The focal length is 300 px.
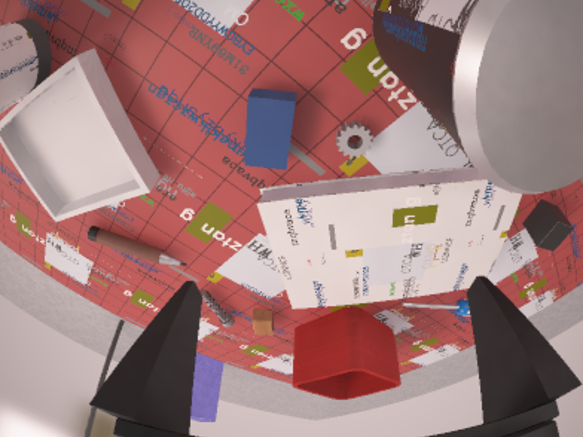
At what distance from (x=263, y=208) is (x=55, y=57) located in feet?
0.62

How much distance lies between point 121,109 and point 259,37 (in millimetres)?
102

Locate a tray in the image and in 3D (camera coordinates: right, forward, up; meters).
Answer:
(76, 141), at (-0.165, 0.185, 0.058)

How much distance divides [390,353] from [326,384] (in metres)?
0.09

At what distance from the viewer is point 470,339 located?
1.265 feet

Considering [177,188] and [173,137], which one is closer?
[173,137]

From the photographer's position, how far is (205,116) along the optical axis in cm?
17.7

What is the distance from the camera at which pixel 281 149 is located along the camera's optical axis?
0.17 meters

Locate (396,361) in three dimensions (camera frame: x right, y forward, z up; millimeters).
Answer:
(123, 314, -170)

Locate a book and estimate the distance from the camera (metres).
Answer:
(385,234), 0.214 metres

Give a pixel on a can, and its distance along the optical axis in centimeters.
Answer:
(513,63), 4.8 centimeters

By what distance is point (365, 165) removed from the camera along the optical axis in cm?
19.6

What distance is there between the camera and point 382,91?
0.16m

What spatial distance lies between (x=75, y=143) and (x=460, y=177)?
0.28 metres

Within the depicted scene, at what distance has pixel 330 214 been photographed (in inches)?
8.03

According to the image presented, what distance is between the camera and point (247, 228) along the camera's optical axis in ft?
0.79

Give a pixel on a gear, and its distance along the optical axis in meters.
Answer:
[354,146], 0.182 meters

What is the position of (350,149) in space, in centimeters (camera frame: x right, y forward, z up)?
(3.6, 18.0, 4.3)

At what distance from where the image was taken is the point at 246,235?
246mm

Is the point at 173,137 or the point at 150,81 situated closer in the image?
the point at 150,81

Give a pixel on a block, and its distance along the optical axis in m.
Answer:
[268,128], 0.165 m

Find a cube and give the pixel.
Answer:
[548, 225]

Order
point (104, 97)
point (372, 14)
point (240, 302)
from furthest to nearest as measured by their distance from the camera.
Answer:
1. point (240, 302)
2. point (104, 97)
3. point (372, 14)
